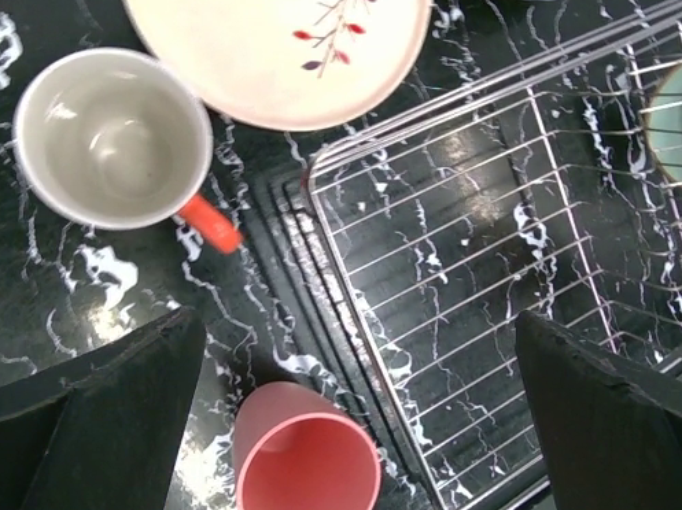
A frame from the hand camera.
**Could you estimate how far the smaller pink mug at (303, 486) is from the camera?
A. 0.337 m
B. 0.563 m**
A

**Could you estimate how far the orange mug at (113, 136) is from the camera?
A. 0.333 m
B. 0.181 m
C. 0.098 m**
A

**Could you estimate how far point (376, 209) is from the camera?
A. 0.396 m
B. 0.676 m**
A

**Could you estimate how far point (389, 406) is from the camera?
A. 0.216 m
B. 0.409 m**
B

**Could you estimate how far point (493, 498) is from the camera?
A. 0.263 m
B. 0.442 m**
B

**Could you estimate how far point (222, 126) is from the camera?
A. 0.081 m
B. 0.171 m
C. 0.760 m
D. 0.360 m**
D

